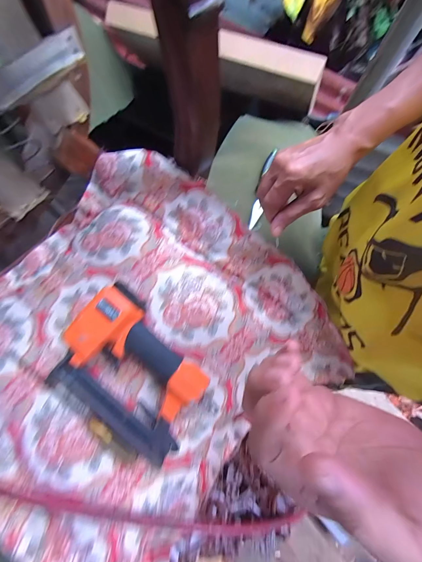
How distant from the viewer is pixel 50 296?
39.5cm

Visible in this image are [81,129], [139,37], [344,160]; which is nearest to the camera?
[344,160]

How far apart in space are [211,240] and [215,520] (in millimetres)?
446

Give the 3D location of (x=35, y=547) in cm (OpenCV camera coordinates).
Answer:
(-22.1, 33.7, 31.9)

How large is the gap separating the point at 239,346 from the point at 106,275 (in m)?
0.24

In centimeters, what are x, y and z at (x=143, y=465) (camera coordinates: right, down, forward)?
(-9.3, 25.4, 34.7)

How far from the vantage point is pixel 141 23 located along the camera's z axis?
2.069 feet

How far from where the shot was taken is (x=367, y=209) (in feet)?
1.00

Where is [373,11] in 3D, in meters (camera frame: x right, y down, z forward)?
(0.732, -1.216, 1.140)

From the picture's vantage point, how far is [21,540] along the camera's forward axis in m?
0.32

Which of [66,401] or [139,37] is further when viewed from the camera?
[139,37]

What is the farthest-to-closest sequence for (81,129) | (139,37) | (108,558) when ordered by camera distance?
(139,37) → (81,129) → (108,558)

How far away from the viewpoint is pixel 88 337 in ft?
1.05

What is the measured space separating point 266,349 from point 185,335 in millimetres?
125

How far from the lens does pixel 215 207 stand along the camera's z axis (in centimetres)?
41.5

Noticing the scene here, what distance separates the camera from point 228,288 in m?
0.40

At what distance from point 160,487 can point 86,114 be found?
0.62 metres

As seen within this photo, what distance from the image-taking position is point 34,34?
0.35m

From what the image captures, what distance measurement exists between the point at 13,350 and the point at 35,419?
100 mm

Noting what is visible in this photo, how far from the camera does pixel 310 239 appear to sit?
0.53 meters

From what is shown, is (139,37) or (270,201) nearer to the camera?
(270,201)

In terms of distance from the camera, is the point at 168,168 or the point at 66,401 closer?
the point at 66,401

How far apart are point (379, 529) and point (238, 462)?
0.38 metres
